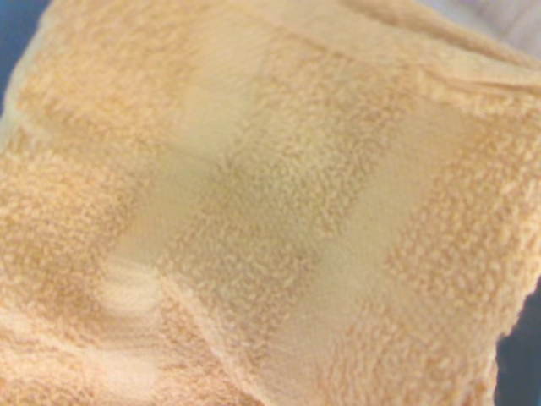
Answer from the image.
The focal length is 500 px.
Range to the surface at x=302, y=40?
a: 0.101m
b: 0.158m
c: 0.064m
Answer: b
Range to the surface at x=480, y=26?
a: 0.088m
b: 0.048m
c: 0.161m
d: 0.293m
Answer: c
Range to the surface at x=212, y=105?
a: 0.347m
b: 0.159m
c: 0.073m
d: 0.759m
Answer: b
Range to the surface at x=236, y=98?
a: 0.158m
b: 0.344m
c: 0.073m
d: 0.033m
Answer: a
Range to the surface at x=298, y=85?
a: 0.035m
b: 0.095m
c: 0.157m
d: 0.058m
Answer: c
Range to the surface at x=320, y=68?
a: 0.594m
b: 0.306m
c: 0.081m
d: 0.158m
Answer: d
